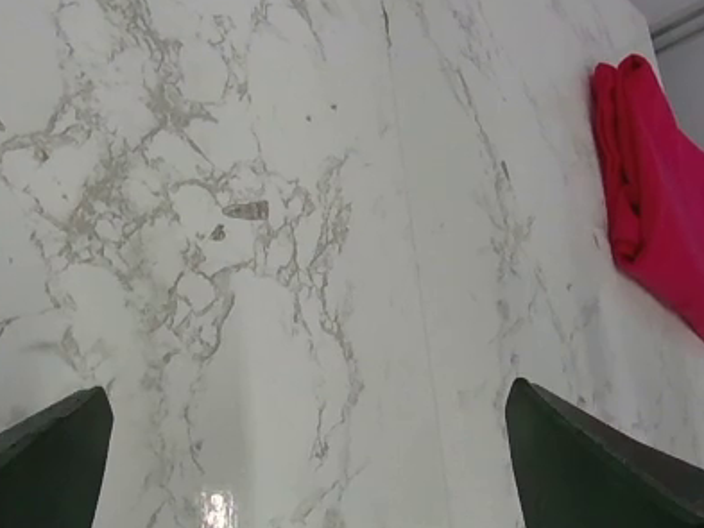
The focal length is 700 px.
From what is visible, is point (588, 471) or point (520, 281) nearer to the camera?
point (588, 471)

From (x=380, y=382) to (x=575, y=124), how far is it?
36.7 cm

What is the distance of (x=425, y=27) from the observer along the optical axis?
45.8cm

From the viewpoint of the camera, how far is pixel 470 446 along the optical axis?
0.361m

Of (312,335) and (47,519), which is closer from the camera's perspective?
(47,519)

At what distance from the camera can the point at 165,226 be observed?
263 millimetres

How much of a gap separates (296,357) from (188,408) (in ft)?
0.195

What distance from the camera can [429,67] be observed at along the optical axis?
0.447 meters

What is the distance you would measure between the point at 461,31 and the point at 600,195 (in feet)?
0.643

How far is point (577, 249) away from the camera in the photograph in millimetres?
532

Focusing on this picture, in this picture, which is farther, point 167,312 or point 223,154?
point 223,154

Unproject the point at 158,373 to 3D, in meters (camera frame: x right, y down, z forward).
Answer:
(-0.068, 0.038, 0.240)

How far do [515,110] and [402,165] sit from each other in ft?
0.550

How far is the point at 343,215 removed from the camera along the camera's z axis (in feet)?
1.121

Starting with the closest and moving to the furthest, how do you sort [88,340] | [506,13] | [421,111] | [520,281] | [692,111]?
[88,340], [421,111], [520,281], [506,13], [692,111]

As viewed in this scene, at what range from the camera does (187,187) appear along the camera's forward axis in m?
0.276

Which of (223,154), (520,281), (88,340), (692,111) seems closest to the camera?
(88,340)

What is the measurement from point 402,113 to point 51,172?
224 mm

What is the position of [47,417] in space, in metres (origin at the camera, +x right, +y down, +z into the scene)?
(-0.054, 0.027, 0.120)

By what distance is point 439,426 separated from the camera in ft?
1.142

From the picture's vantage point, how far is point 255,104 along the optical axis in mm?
320

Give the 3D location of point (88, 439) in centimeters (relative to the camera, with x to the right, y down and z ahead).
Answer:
(-5.1, 3.4, 13.1)

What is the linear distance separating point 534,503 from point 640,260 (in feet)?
1.544
